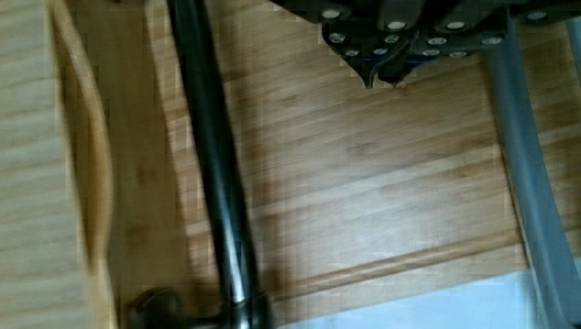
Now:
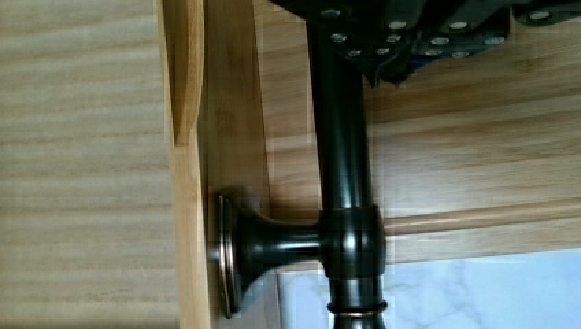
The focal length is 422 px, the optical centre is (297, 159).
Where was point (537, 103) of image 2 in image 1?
[390, 176]
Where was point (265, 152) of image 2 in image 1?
[186, 238]
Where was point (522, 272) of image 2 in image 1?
[401, 311]
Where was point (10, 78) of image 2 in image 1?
out of view
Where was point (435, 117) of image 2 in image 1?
[314, 194]
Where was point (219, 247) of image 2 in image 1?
out of view
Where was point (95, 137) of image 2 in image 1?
[39, 242]
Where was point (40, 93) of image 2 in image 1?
out of view
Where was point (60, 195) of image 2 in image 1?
[16, 295]
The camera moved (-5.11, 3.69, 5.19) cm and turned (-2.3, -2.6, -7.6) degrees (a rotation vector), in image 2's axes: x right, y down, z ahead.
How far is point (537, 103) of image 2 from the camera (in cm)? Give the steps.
Match in image 1: (390, 176)
Lens distortion: small
Corrected for the turn = (390, 176) rotated by (2.3, 2.6, 7.6) degrees = (408, 173)
Disparity in x = 408 - 537 = -129 px
Pixels from centre = 408 - 297 = 111 px
Depth = (focal length * move right - pixels from centre * move ahead) / disparity = (422 * (-5.11) - 111 * 5.19) / (-129) = (-2156.42 - 576.09) / (-129) = -2732.51 / (-129) = 21.2 cm
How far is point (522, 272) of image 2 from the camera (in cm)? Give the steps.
Match in image 1: (401, 311)
Lens distortion: small
Corrected for the turn = (401, 311) rotated by (2.3, 2.6, 7.6) degrees = (400, 307)
Disparity in x = 400 - 522 = -122 px
Pixels from centre = 400 - 297 = 103 px
Depth = (focal length * move right - pixels from centre * move ahead) / disparity = (422 * (-5.11) - 103 * 5.19) / (-122) = (-2156.42 - 534.57) / (-122) = -2690.99 / (-122) = 22.1 cm
